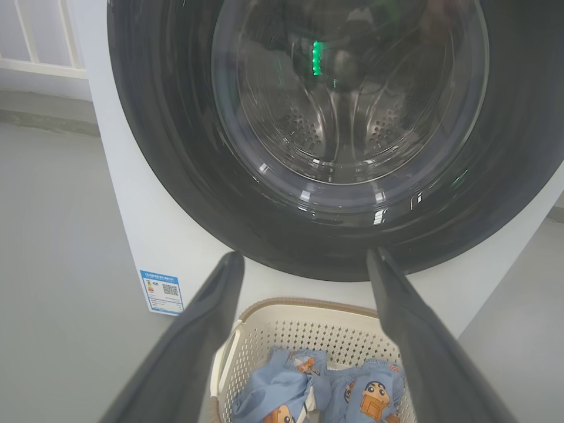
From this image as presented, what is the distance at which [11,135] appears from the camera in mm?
1272

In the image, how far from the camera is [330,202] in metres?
0.412

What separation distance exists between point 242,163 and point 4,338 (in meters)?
0.553

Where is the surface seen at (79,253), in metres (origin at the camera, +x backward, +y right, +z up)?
(-0.735, -0.487, -0.103)

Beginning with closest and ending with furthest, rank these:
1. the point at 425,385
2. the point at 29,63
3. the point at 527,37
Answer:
the point at 425,385
the point at 527,37
the point at 29,63

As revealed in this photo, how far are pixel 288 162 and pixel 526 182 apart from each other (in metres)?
0.289

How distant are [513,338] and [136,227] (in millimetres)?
828

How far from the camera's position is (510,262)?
0.386 metres

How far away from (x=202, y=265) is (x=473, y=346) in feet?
1.958

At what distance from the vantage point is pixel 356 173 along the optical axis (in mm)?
404

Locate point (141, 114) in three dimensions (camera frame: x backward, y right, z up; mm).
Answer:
(-340, -155, 107)

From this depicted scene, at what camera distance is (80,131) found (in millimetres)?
1313

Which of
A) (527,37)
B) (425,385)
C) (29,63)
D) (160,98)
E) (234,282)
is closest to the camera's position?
(425,385)

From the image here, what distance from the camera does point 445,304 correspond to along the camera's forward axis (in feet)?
1.474

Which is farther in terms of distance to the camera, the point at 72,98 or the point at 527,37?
the point at 72,98

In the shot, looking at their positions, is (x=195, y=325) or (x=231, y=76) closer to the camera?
(x=195, y=325)

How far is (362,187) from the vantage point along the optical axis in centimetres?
40.6

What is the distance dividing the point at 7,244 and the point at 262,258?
71.7 cm

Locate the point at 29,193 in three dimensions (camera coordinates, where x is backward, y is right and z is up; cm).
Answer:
(-93.2, -75.9, 5.3)

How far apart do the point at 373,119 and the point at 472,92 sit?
0.115 m

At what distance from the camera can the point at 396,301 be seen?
76mm

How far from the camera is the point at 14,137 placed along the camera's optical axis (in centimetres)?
125.7

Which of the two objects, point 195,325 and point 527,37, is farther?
point 527,37
